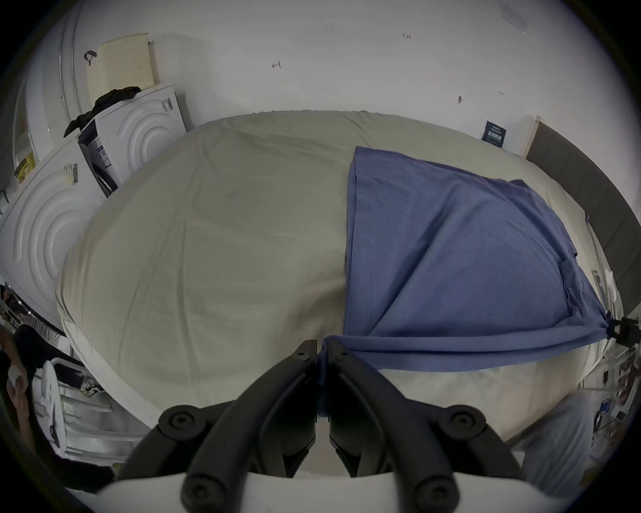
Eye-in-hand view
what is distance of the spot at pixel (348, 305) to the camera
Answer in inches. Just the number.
6.9
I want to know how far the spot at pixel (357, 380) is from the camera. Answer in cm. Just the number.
6.7
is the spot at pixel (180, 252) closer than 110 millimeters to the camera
No
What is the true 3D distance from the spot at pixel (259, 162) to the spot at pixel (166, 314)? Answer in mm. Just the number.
334
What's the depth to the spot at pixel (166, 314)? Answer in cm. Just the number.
17.5
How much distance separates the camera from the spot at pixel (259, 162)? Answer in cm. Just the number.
36.9
